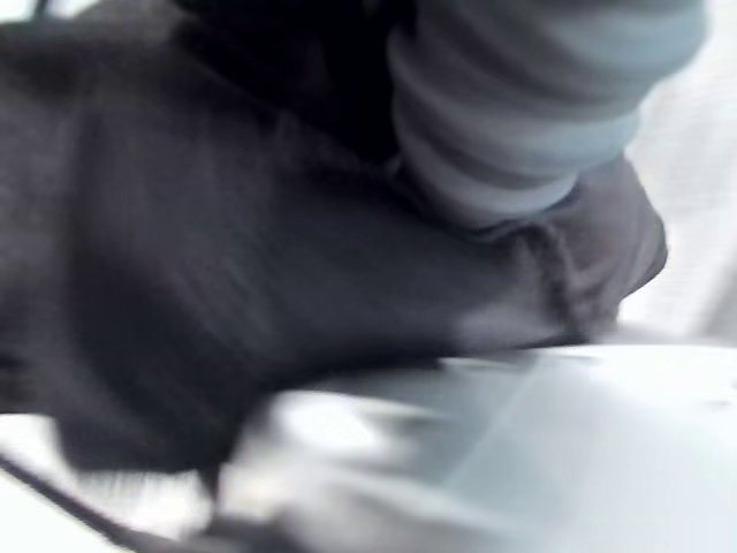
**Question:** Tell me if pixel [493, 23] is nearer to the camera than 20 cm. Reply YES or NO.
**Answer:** YES.

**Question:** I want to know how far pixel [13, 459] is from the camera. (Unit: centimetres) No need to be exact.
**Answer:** Around 17 cm.

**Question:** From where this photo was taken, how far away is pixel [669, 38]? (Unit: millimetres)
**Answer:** Around 98 mm.

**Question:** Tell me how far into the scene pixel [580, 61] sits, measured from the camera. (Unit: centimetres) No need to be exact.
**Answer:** Around 10 cm.

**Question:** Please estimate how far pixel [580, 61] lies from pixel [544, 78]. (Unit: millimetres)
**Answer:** Around 10 mm.

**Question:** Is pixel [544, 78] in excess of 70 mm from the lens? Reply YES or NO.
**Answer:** YES.

